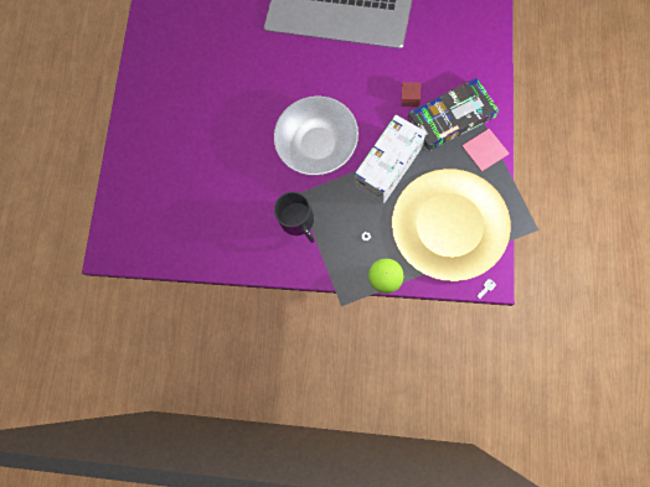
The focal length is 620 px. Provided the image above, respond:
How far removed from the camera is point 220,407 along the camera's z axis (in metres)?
1.878

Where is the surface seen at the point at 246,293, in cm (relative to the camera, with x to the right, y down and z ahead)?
(-24.8, 15.4, 194.5)

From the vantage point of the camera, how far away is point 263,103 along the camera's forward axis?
4.650ft

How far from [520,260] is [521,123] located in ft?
1.476

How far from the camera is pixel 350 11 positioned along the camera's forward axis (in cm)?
143.7

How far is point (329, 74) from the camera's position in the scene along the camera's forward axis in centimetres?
141.9

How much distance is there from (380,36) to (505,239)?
54.7cm

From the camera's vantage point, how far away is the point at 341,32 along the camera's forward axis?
4.680 ft

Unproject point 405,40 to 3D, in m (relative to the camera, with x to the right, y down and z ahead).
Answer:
(0.187, -0.476, 1.422)

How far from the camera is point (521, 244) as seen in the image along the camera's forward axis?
190.8 cm

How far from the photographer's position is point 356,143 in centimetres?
132.1

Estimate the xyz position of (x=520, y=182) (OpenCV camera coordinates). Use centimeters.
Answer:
(61.1, -19.3, 194.9)

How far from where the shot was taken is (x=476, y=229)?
1.309 meters

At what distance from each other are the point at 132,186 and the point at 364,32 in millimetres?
648

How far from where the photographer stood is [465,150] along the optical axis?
1.351m
